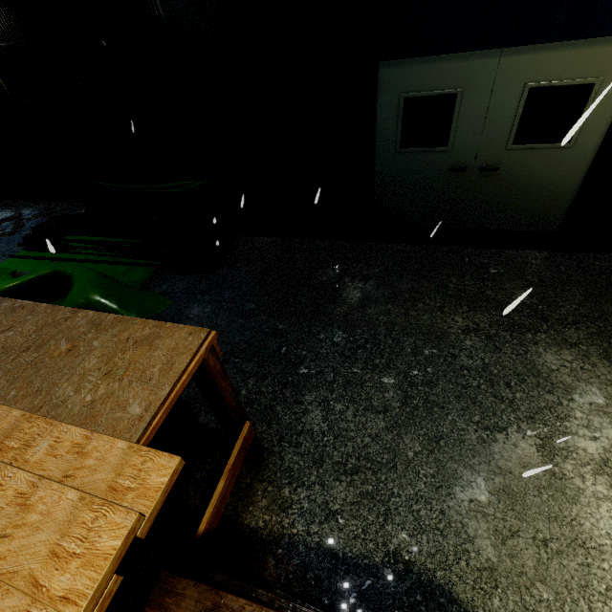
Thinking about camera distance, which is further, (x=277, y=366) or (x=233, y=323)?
(x=233, y=323)

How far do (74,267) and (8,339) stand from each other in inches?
146

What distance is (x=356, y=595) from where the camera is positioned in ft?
7.25

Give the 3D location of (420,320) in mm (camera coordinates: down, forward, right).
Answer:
(198, 4086, 1526)

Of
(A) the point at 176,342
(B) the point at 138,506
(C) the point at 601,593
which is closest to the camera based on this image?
(B) the point at 138,506

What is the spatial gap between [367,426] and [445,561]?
1.15 metres

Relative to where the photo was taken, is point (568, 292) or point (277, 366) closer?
point (277, 366)

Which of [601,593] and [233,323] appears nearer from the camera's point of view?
[601,593]

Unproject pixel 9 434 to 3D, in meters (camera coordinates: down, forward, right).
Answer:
(0.61, 1.46, -1.41)

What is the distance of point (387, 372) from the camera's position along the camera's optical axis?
355 cm

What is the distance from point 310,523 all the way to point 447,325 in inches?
109

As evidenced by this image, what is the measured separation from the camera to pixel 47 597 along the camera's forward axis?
3.10 ft

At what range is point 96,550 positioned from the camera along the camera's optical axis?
3.34 ft

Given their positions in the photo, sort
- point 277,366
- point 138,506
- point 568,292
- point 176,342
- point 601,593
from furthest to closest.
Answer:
1. point 568,292
2. point 277,366
3. point 601,593
4. point 176,342
5. point 138,506

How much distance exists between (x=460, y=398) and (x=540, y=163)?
376 centimetres

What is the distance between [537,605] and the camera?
81.6 inches

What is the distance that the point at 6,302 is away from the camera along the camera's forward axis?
2.35 m

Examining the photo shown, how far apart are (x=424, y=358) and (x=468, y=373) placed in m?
0.48

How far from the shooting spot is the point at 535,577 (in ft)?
7.14

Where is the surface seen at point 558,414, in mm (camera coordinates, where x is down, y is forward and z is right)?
(1059, 2986, 2468)

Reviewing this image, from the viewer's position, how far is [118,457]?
1.31m

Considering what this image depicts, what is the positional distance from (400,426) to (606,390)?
2.14 m

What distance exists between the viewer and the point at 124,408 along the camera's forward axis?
5.02 ft
